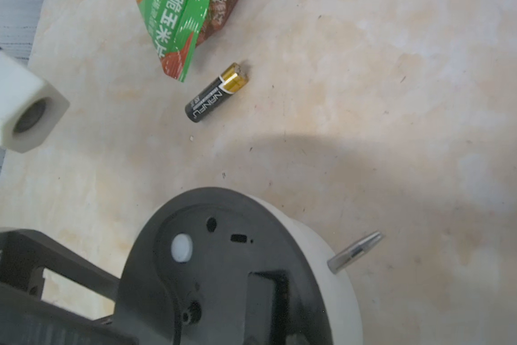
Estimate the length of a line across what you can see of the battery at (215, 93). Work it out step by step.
Physical size ≈ 4.9 cm
Opposite edges: (188, 117), (243, 70)
Size in the image = √((243 − 188)² + (117 − 70)²) = 72 px
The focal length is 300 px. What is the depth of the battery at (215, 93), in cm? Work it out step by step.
Distance from the camera = focal length × physical size / size in the image = 300 × 4.9 / 72 = 20.4 cm
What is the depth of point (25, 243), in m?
0.143
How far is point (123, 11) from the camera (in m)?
0.315
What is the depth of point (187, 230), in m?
0.131
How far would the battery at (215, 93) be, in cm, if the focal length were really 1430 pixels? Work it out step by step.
Distance from the camera = focal length × physical size / size in the image = 1430 × 4.9 / 72 = 97.3 cm
